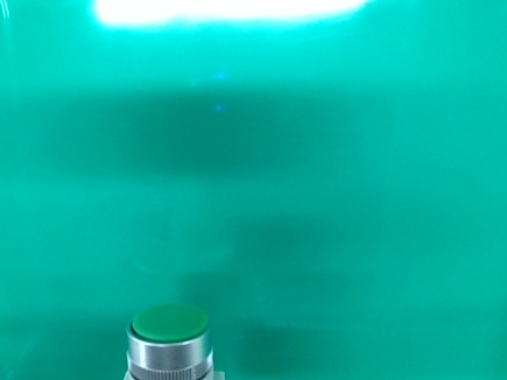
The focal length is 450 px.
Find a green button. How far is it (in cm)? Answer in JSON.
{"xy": [166, 323], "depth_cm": 14.4}
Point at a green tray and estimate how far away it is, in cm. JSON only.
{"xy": [316, 156], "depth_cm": 17.3}
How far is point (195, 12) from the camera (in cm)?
15.5
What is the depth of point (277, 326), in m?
0.203
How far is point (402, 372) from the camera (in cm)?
20.9
